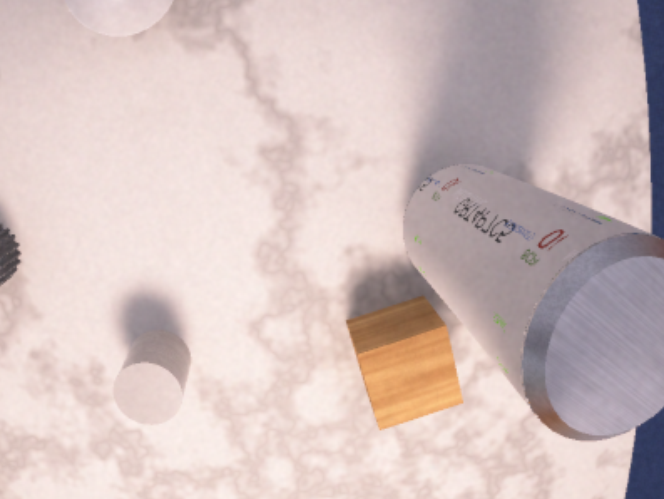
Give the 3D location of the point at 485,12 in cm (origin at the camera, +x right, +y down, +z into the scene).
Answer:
(6.6, -9.7, 24.1)

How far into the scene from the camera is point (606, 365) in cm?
13.3

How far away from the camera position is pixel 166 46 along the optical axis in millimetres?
230

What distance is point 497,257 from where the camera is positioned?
0.524 ft

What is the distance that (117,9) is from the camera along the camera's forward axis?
0.622 feet

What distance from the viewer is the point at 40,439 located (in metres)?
0.267

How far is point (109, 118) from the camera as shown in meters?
0.234

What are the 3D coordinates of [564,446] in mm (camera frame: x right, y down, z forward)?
(123, 101, 299)

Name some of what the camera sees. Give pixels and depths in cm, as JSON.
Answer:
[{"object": "can", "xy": [559, 297], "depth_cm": 12.9}, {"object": "cylinder", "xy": [153, 377], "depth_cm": 22.8}, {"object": "block", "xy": [405, 362], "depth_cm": 23.6}]

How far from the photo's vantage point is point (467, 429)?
289 mm

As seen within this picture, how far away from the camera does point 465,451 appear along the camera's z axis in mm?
292
